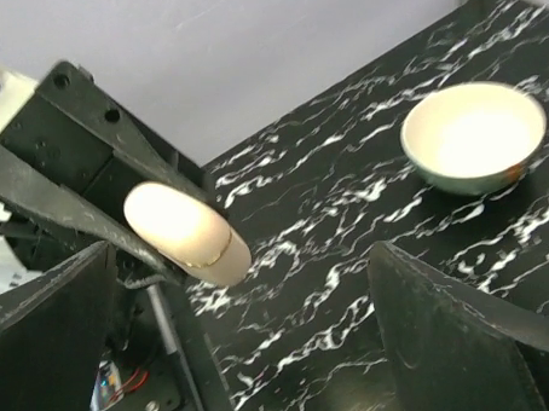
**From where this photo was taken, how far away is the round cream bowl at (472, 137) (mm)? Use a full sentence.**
Seen from the camera, the round cream bowl at (472, 137) lies at a depth of 604 mm.

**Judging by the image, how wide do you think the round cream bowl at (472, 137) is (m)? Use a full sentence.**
To fit around the round cream bowl at (472, 137), the fingers should spread 0.154 m.

